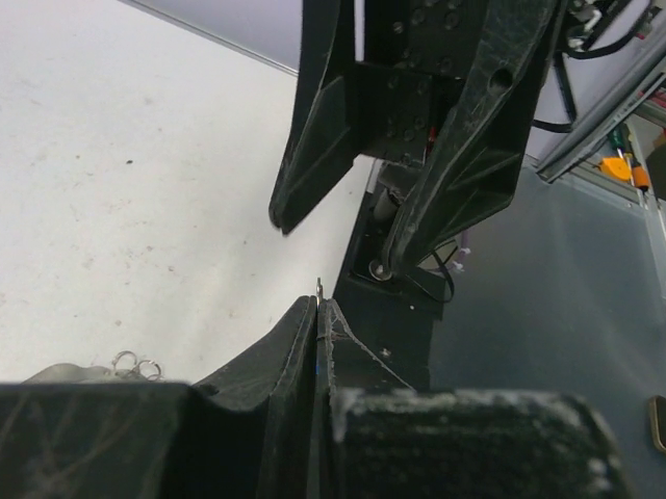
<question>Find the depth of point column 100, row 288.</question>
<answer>0.450 m</answer>
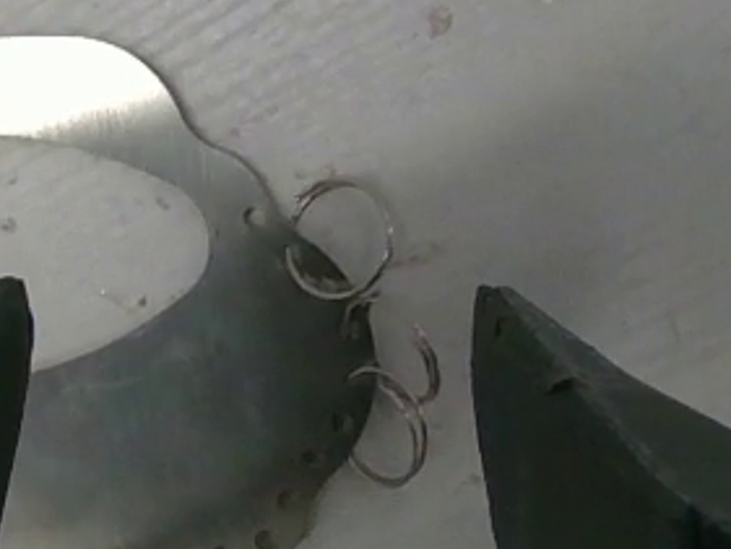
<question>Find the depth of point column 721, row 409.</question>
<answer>0.219 m</answer>
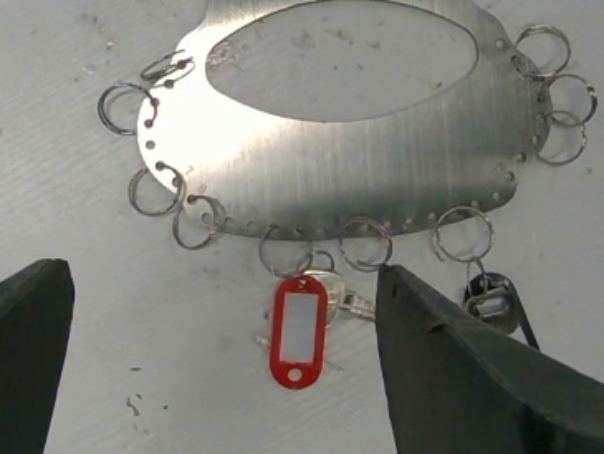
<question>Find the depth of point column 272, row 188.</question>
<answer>0.302 m</answer>
